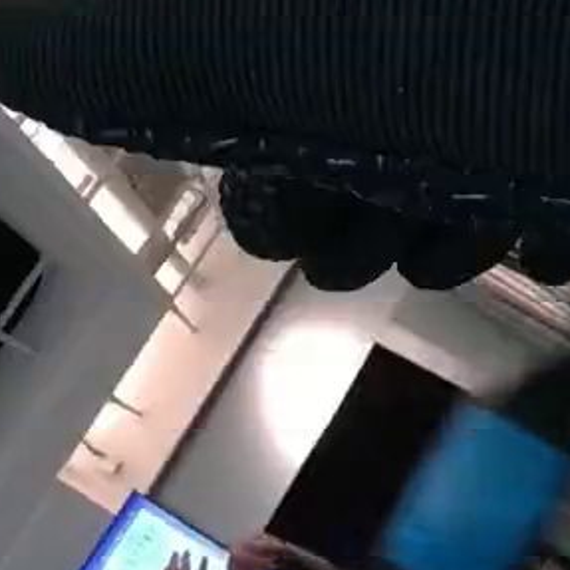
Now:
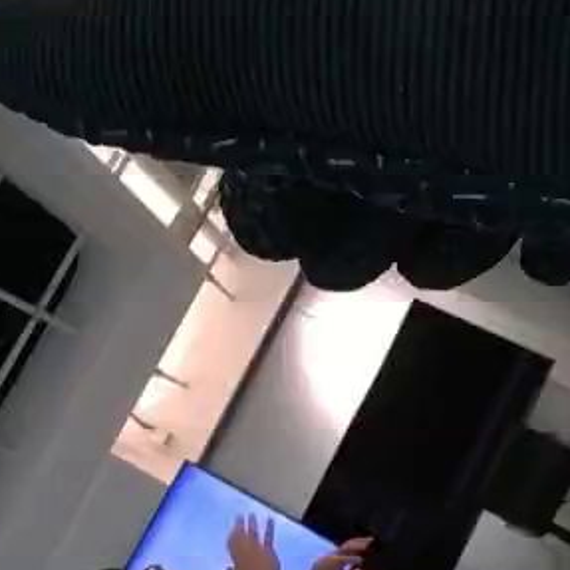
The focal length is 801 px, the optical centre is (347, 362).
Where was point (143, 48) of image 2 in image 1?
on the gripper
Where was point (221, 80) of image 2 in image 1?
on the gripper
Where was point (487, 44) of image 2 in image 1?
on the gripper
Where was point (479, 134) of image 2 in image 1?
on the gripper
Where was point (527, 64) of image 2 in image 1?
on the gripper
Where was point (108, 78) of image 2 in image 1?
on the gripper
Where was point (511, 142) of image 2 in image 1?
on the gripper
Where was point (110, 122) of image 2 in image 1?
on the gripper
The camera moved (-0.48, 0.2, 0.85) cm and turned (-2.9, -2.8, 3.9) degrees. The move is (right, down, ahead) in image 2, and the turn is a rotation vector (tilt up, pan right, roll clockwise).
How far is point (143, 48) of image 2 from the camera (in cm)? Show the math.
Same point in image 1: it moves with the camera, so can't triangulate
Estimated depth ≈ 8.0 cm
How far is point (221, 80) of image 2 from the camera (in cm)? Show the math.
Same point in image 1: it moves with the camera, so can't triangulate
Estimated depth ≈ 7.7 cm
